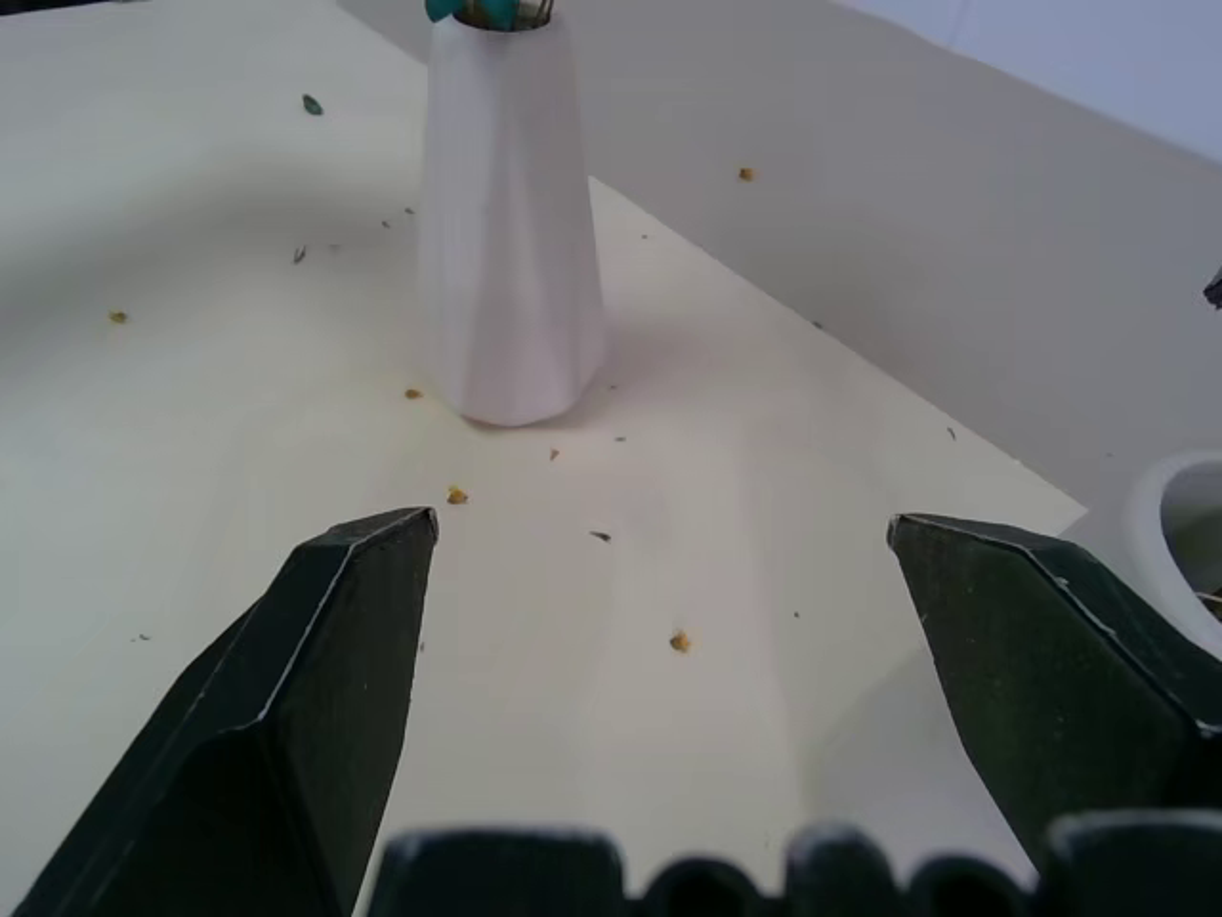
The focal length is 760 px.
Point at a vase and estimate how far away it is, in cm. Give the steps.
Location: (510, 291)
Endpoints: (421, 228), (590, 209)
Size in the image = √((590 - 421)² + (228 - 209)²) = 170 px
True size ≈ 6.0 cm
Distance = focal length × true size / size in the image = 760 × 6.0 / 170 = 26.8 cm
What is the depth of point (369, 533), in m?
0.08
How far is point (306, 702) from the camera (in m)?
0.06
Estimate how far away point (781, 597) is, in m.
0.27
